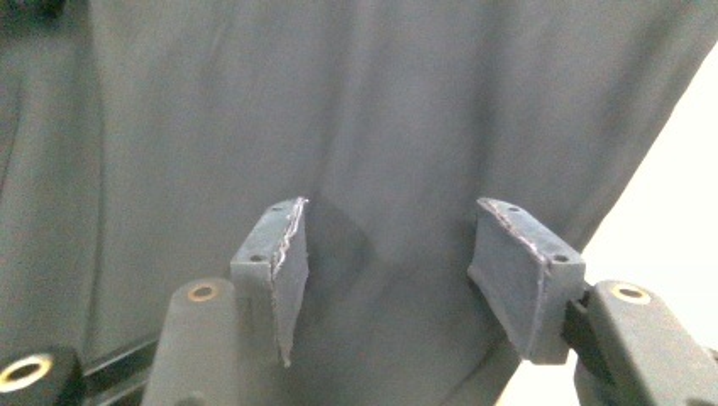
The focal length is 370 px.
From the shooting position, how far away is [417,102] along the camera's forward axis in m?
0.144

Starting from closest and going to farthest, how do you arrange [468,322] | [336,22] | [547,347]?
[547,347] < [468,322] < [336,22]

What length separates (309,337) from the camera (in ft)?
0.410

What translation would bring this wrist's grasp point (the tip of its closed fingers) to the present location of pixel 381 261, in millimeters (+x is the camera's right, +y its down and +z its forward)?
(-1, 14, 16)

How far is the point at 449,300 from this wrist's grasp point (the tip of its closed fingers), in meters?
0.034

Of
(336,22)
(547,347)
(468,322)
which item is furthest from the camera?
(336,22)

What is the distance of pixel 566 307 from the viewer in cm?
7.2

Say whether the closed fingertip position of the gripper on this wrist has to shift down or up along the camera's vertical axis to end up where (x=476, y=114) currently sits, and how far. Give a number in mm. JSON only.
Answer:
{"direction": "up", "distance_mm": 40}

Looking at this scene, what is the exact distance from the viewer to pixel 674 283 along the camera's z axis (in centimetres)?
11.7

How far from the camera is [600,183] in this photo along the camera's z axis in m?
0.118

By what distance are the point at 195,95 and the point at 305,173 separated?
6.8 centimetres

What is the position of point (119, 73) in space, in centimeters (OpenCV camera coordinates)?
(-11.3, -6.1, 17.3)

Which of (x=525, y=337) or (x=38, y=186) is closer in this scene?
(x=525, y=337)

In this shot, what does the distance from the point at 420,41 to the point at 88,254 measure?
17.4 centimetres

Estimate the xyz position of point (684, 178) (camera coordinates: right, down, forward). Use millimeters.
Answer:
(116, -9, 129)

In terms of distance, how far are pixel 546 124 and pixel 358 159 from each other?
2.76 inches

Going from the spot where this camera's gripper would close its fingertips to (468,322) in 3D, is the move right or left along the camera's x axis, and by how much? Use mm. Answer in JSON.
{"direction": "right", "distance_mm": 26}

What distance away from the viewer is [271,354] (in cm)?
7.1

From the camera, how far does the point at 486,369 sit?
0.112 m

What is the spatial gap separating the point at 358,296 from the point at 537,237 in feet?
0.218

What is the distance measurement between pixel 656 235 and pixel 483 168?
0.200 ft

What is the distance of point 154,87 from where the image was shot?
170 mm

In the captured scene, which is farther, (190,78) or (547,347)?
(190,78)

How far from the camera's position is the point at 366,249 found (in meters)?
0.131

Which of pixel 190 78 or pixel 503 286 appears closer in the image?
pixel 503 286

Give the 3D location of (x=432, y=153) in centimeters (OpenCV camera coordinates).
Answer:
(2.8, -1.9, 13.8)

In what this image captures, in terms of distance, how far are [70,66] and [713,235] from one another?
0.905 feet
